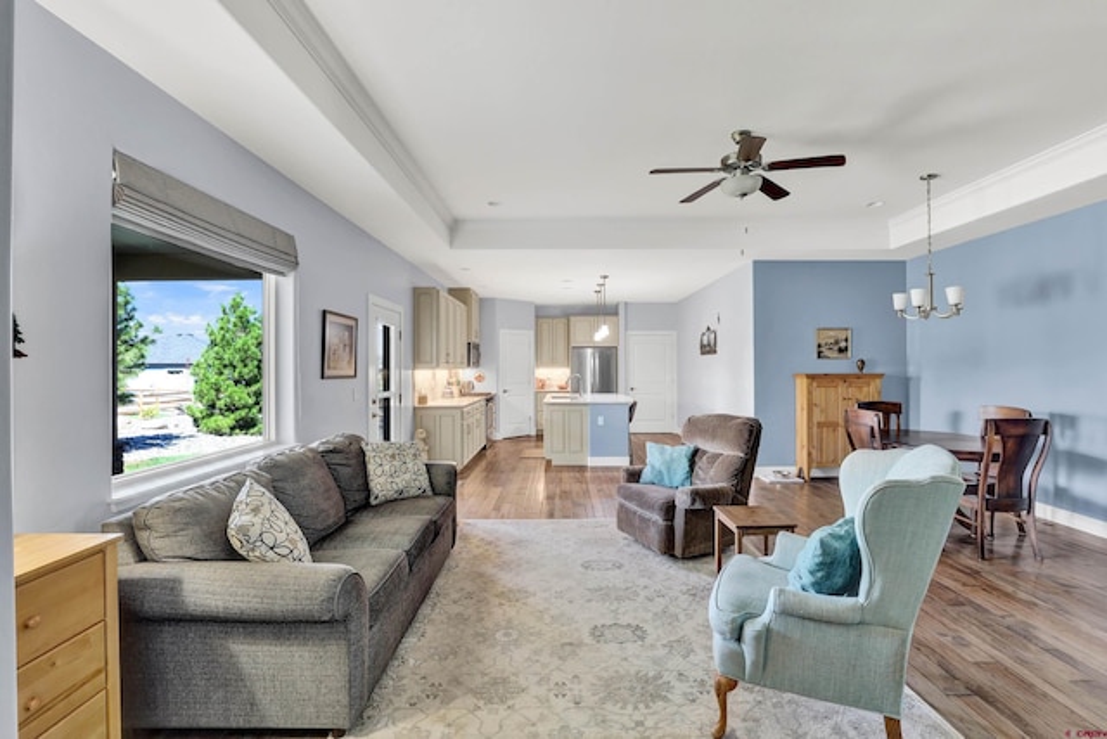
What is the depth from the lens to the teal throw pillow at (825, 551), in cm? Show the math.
Edge pixels: (842, 517), (842, 596)
Physical size across the line of sight ≈ 27.3 cm
Apparent size = 596 - 517 = 79 px
Focal length ≈ 550 px
Depth = focal length * physical size / apparent size = 550 * 27.3 / 79 = 190.1 cm
